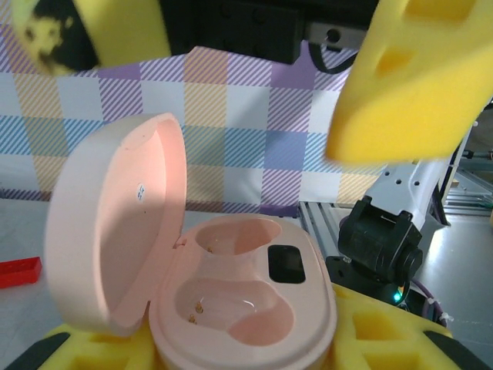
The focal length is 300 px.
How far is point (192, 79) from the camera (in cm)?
60.9
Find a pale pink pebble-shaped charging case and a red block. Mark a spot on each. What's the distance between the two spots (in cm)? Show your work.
Pale pink pebble-shaped charging case: at (119, 190), depth ~ 6.2 cm
Red block: at (19, 271), depth ~ 40.9 cm
Gap across the image ~ 30.2 cm
Depth gap = 40.9 - 6.2 = 34.7 cm
Straight-line distance = sqrt(gap across the image**2 + depth gap**2) = sqrt(30.2**2 + 34.7**2) = 46.0 cm
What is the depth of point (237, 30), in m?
0.13
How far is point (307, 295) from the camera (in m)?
0.06
